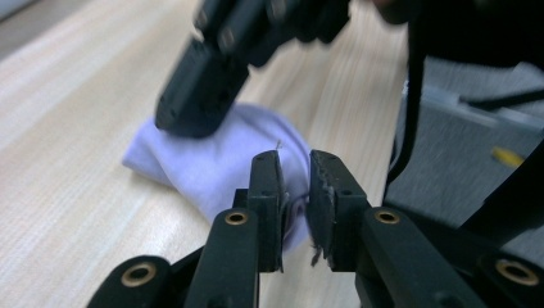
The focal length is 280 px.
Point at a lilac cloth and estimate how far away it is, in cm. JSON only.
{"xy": [203, 166], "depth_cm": 10.7}
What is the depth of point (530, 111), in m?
1.21
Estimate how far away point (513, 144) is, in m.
1.10
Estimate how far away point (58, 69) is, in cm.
17.7
